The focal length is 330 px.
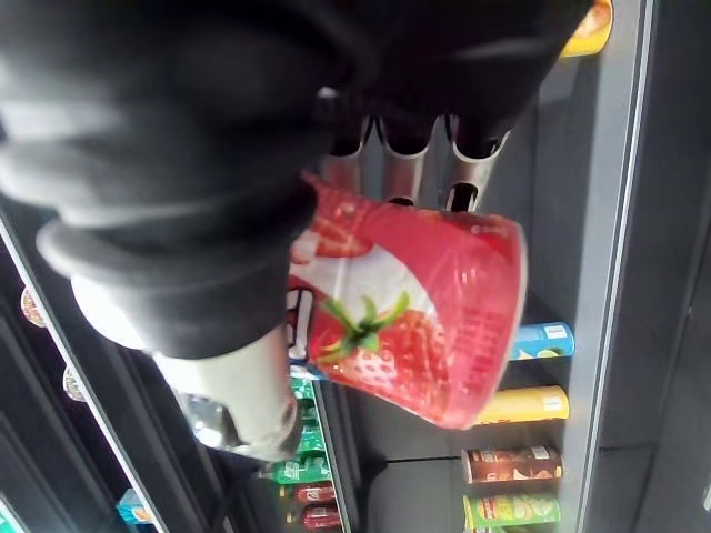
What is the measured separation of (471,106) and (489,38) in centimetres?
2.1

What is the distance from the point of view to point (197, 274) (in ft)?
0.178

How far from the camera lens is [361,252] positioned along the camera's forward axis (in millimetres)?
92

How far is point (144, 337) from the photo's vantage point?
2.45 inches

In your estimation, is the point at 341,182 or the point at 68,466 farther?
the point at 68,466

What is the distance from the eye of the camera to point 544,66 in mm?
73

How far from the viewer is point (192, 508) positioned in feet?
2.664

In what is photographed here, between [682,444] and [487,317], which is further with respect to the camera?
[682,444]

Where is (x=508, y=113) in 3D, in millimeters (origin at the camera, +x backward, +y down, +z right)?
(-89, -44, 43)

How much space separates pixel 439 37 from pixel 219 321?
0.215ft

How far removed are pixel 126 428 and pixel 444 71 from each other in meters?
0.786

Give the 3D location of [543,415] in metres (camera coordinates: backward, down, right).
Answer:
(-0.628, 0.254, 0.367)

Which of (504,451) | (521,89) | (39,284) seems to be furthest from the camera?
(504,451)

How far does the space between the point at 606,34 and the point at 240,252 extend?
0.614 meters

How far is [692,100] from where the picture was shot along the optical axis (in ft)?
1.925

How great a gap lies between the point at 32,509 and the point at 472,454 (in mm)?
997

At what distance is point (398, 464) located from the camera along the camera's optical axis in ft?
3.086

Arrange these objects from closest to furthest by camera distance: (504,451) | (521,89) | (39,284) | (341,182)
(521,89) < (341,182) < (39,284) < (504,451)

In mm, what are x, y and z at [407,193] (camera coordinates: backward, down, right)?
(-146, -37, 26)

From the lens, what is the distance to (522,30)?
0.201 ft

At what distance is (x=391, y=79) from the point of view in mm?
71

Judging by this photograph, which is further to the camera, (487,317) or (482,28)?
(487,317)
